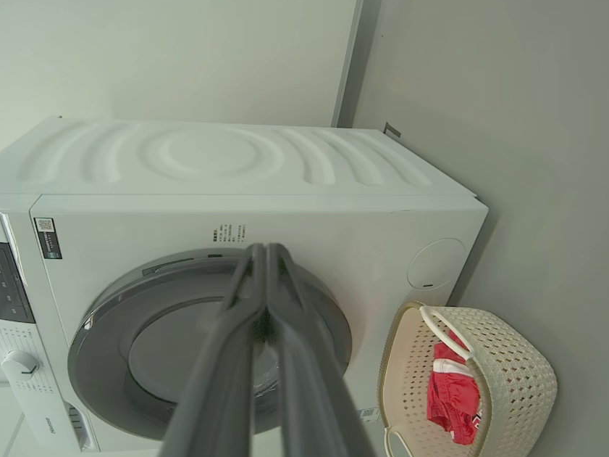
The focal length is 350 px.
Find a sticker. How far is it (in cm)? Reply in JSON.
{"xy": [42, 221], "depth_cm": 46.1}
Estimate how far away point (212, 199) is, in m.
0.491
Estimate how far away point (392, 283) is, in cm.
56.3
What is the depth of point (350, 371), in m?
0.667
